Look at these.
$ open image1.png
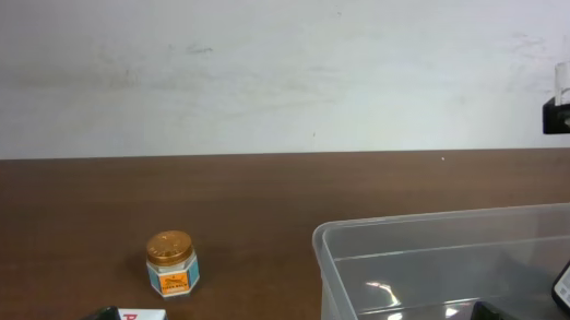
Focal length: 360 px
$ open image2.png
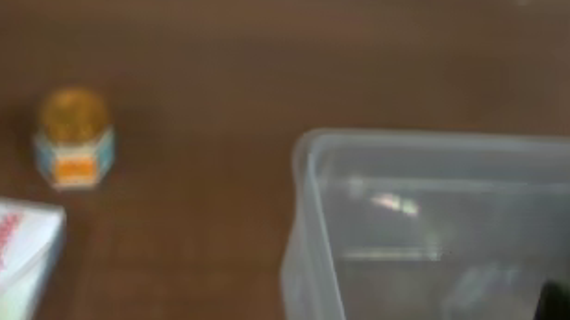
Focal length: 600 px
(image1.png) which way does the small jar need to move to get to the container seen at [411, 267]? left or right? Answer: Right.
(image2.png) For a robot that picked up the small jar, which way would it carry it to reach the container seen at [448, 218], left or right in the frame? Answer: Right.
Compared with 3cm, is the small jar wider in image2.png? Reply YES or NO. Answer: YES.
